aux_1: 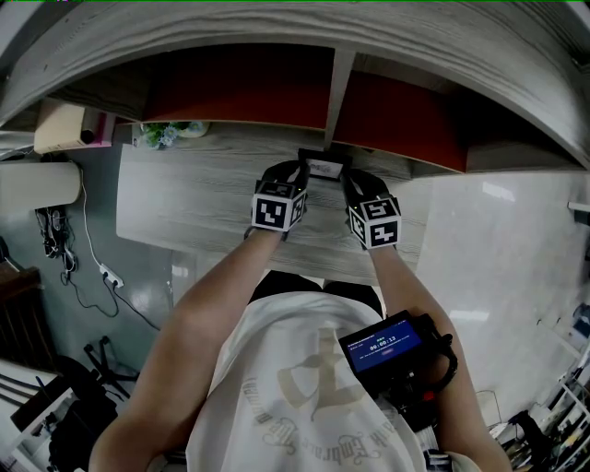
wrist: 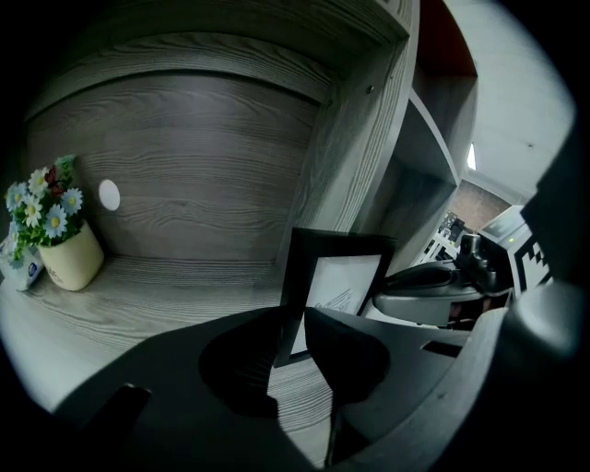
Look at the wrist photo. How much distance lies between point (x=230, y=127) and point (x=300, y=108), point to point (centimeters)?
10
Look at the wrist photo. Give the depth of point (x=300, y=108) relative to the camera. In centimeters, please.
15
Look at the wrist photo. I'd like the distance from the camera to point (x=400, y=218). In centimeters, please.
29
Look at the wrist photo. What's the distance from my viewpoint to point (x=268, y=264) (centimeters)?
27
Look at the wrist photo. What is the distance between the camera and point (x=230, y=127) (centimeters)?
14
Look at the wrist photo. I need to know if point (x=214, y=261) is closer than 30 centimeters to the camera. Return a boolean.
true
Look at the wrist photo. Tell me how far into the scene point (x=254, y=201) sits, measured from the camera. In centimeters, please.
20
